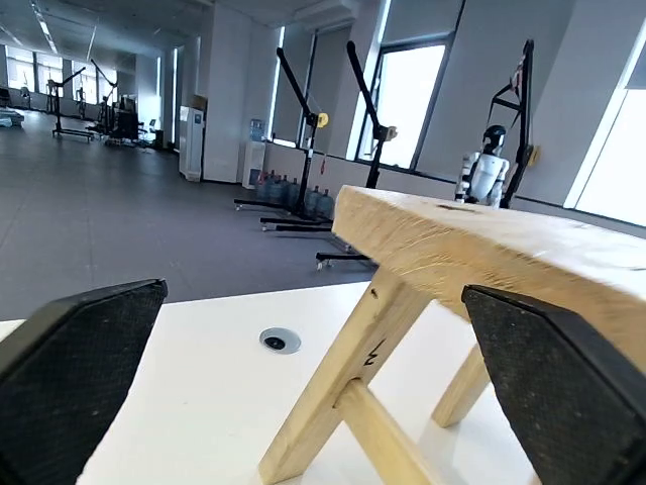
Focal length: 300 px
Prompt: Camera distance of the point at <558, 371>? A rough figure will do. Tell me briefly.
Response: 6 centimeters, roughly.

Prompt: i need the depth for the point at <446, 469>
A rough figure will do. Tell me briefly.
Response: I'd estimate 29 centimeters.

Prompt: Report the depth value at the point at <468, 365>. A rough figure will do. Tell me briefly.
Response: It's 32 centimeters away.

Prompt: Give me the depth of the point at <445, 247>. A rough figure will do. Tell me briefly.
Response: Roughly 11 centimeters.

